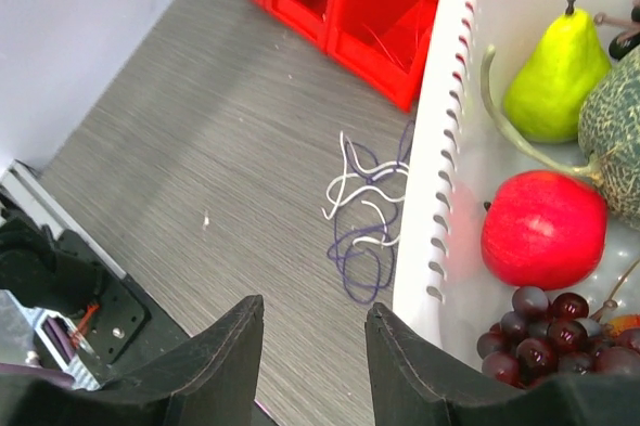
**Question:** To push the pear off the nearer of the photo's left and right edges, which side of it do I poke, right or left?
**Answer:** left

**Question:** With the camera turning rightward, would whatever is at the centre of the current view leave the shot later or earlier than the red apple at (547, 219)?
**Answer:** earlier

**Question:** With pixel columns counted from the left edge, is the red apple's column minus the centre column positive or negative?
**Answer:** positive

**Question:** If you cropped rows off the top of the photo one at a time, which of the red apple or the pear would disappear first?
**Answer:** the pear

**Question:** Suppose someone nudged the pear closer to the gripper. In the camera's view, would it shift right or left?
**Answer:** left

